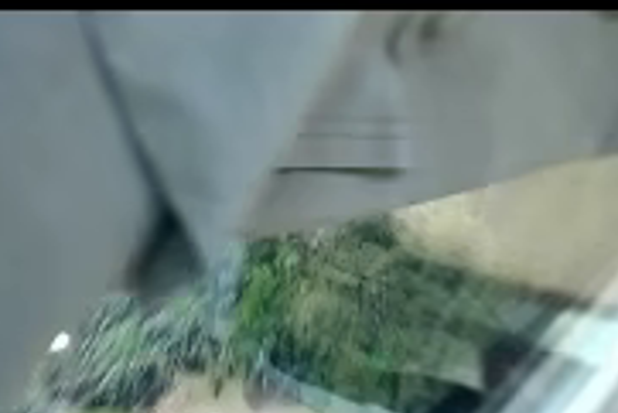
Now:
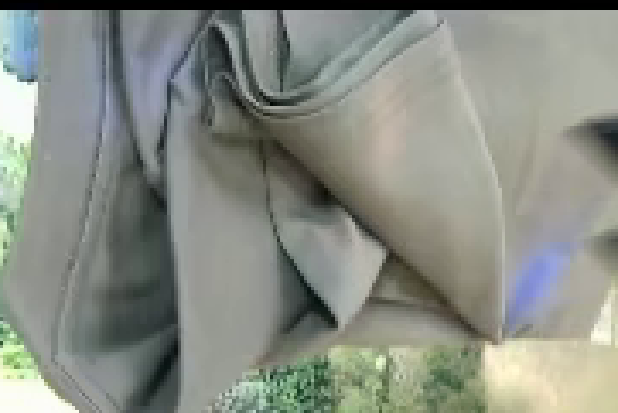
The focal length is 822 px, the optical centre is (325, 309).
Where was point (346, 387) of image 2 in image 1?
[253, 267]
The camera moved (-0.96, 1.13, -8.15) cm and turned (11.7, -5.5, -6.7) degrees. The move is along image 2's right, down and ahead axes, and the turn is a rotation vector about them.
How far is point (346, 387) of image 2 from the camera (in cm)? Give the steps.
In image 1: (253, 267)
Lens distortion: small
Corrected for the turn = (253, 267) rotated by (-11.7, 5.5, 6.7) degrees = (327, 432)
Parallax in y = 432 - 387 = 45 px
Pixels from centre = 432 - 309 = 123 px
Depth = (focal length · move down - pixels from centre · move ahead) / parallax = (822 · 1.13 - 123 · (-8.15)) / 45 = (928.86 - (-1002.45)) / 45 = 1931.31 / 45 = 42.9 cm
